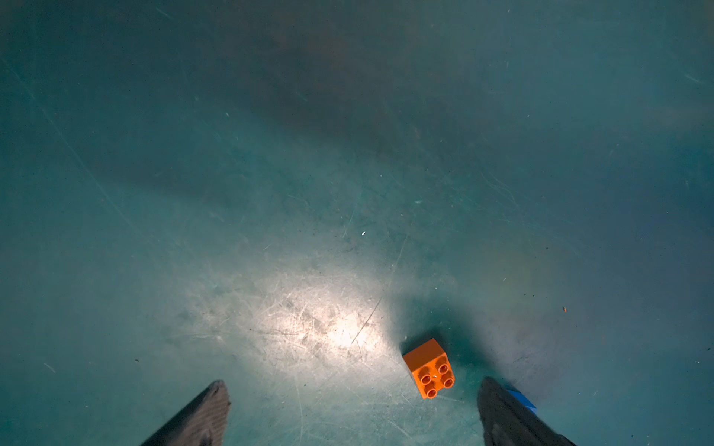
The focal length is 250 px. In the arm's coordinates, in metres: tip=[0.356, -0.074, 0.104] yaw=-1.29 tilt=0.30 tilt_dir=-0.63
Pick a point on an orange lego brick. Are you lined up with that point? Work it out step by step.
Orange lego brick: at (427, 361)
Where the gripper would land: (323, 273)
Gap right in the image ≈ 0.080 m
Gap up in the image ≈ -0.073 m
Image right, in the arm's axes = (cos(yaw), sin(yaw)) = (cos(-1.29), sin(-1.29)) = (0.277, -0.961)
Image up, in the arm's axes = (-sin(yaw), cos(yaw)) = (0.961, 0.277)
Move = gap right × image right + gap up × image up = 0.080 × (0.277, -0.961) + (-0.073) × (0.961, 0.277) = (-0.048, -0.097) m
Goal = tip + move = (0.356, -0.074) + (-0.048, -0.097) = (0.308, -0.171) m
Distance to move = √((-0.048)² + (-0.097)²) = 0.108 m
Lined up (within 0.02 m)? 0.108 ≥ 0.02, so no
